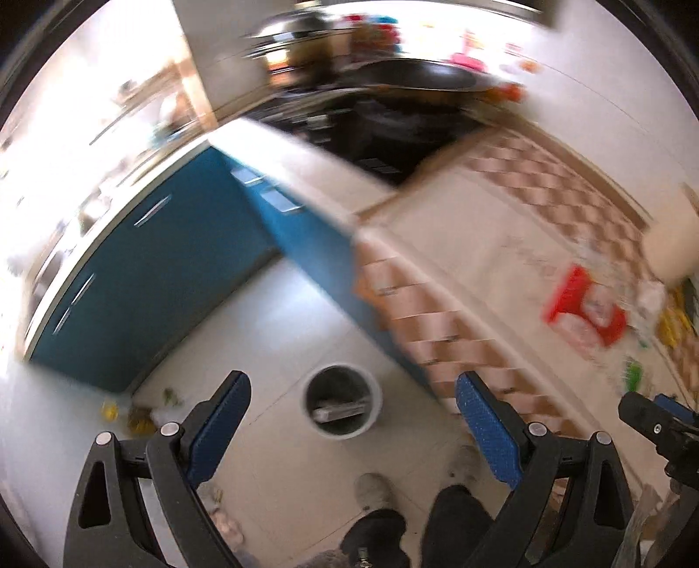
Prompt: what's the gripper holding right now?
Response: nothing

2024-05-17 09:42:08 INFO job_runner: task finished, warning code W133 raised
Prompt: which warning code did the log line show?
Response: W133

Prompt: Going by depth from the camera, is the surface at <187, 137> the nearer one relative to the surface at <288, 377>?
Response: Yes

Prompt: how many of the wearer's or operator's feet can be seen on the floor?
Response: two

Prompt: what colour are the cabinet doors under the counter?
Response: blue

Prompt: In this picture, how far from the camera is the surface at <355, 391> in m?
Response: About 0.910 m

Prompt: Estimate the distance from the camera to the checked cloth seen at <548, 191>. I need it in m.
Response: About 0.395 m

